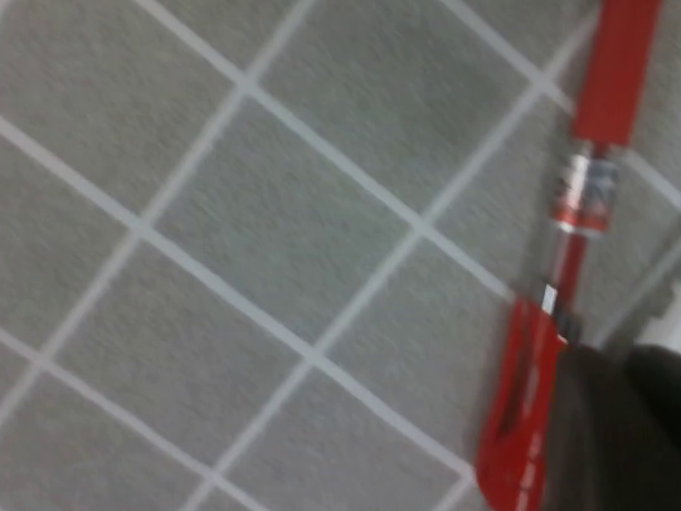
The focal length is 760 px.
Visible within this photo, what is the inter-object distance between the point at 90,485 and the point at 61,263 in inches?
2.24

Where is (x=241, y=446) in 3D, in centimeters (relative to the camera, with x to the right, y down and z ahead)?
(-2.4, 4.7, 18.7)

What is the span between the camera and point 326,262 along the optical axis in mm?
177

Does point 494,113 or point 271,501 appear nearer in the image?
point 494,113

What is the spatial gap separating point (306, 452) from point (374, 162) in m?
0.073

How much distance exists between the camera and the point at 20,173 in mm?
171

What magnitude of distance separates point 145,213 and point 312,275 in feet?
0.134

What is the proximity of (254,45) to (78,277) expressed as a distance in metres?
0.067

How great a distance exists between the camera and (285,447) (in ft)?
0.615

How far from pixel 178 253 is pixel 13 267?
0.126ft

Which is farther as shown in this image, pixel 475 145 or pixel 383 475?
pixel 383 475

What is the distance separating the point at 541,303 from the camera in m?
0.176

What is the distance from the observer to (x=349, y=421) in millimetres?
186

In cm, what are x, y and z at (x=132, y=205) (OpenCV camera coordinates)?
(-4.7, -1.1, 17.3)

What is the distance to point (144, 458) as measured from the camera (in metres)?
0.188

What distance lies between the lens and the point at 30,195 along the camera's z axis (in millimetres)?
172

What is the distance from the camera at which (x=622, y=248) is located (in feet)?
0.577

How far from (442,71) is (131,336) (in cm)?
9.4

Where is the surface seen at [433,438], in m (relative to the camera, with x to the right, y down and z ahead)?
(0.023, 0.045, 0.189)

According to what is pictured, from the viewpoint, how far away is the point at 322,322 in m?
0.180
